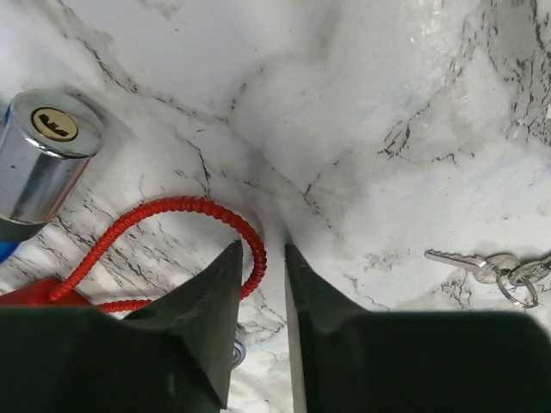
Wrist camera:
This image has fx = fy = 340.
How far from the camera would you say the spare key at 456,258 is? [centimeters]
~15.2 cm
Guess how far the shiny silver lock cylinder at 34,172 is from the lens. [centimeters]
~9.4 cm
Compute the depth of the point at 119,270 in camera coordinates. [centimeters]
~16.2 cm
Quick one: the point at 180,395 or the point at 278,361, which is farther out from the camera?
The point at 278,361
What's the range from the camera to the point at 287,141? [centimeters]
~11.7 cm
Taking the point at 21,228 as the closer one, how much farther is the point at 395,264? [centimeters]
~4.2 cm
